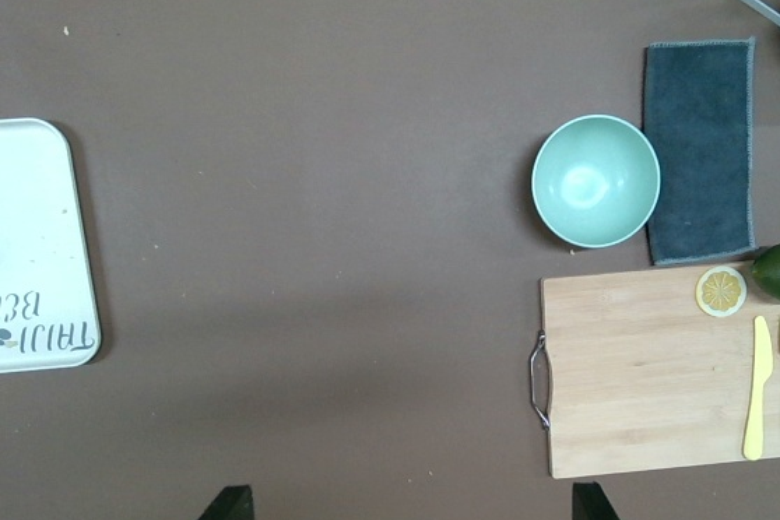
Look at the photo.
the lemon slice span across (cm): 6
